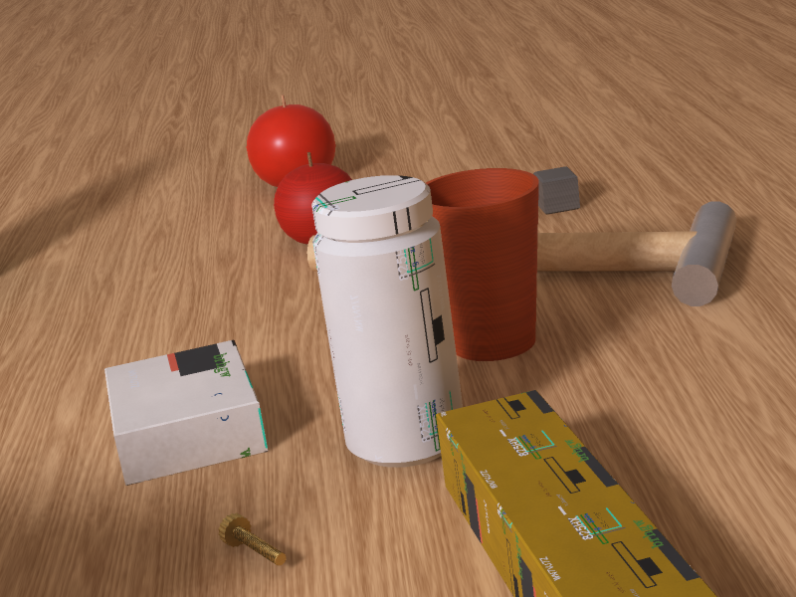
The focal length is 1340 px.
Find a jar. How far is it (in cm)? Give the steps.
Location: (386, 316)
Edge pixels: (366, 177), (414, 465)
Apparent size = sqrt((414 - 366)^2 + (465 - 177)^2) = 292 px
Real size ≈ 14.0 cm
Depth = focal length * real size / apparent size = 1340 * 14.0 / 292 = 64.2 cm
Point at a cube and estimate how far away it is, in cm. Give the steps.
Location: (557, 190)
Edge pixels: (554, 168), (561, 211)
Apparent size = sqrt((561 - 554)^2 + (211 - 168)^2) = 44 px
Real size ≈ 3.2 cm
Depth = focal length * real size / apparent size = 1340 * 3.2 / 44 = 97.5 cm
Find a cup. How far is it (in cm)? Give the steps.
Location: (490, 259)
Edge pixels: (480, 170), (513, 356)
Apparent size = sqrt((513 - 480)^2 + (356 - 170)^2) = 189 px
Real size ≈ 10.9 cm
Depth = focal length * real size / apparent size = 1340 * 10.9 / 189 = 77.3 cm
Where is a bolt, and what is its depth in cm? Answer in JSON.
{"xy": [241, 534], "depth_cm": 59.6}
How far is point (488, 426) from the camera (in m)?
0.595
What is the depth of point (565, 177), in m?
0.959
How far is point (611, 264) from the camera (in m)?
0.837
